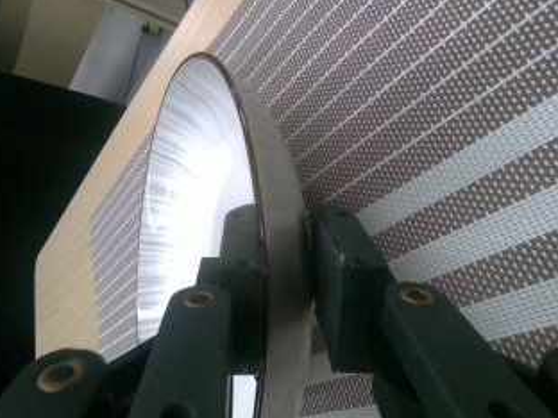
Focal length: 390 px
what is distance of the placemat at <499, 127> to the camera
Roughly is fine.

13 centimetres, roughly.

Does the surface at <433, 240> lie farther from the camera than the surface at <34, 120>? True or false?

False.

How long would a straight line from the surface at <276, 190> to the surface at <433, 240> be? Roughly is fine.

Roughly 7 centimetres.

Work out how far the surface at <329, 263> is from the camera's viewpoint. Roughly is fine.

Approximately 8 centimetres.

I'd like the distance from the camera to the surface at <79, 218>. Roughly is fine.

Roughly 43 centimetres from the viewpoint.

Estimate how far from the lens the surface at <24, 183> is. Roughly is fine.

Maybe 123 centimetres.

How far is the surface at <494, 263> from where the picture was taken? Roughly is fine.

Roughly 12 centimetres from the viewpoint.

